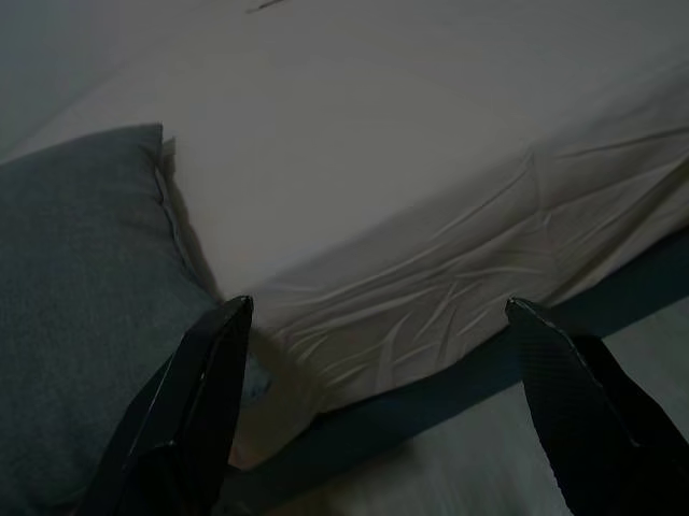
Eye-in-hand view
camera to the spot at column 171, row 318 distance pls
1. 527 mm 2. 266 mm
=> 2. 266 mm
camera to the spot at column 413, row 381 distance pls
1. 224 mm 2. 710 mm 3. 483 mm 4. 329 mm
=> 3. 483 mm
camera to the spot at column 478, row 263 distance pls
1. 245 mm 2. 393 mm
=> 2. 393 mm
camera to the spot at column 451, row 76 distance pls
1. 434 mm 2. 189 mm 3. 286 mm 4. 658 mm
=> 1. 434 mm
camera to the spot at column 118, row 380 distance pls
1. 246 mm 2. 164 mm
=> 1. 246 mm
